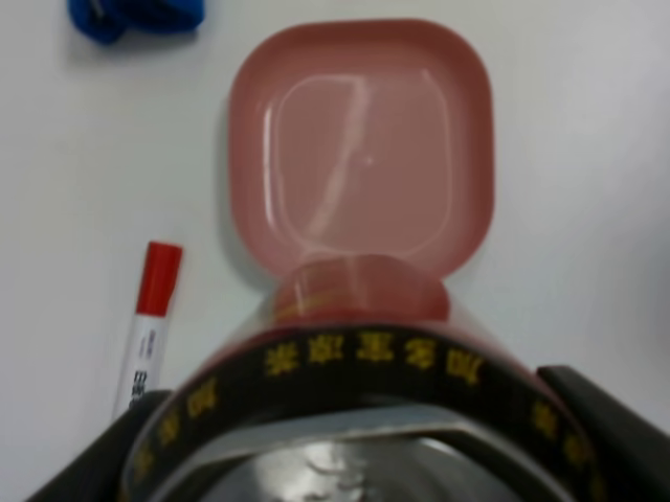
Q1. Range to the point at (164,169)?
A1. Looking through the camera, the point at (164,169) is about 35.3 cm away.

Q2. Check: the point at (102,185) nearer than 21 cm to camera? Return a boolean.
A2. False

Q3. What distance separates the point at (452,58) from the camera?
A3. The distance from the camera to the point at (452,58) is 34.7 cm.

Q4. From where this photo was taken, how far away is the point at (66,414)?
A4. In this image, the depth of the point at (66,414) is roughly 33.4 cm.

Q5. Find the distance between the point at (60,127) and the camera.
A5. The point at (60,127) is at a depth of 36.3 cm.

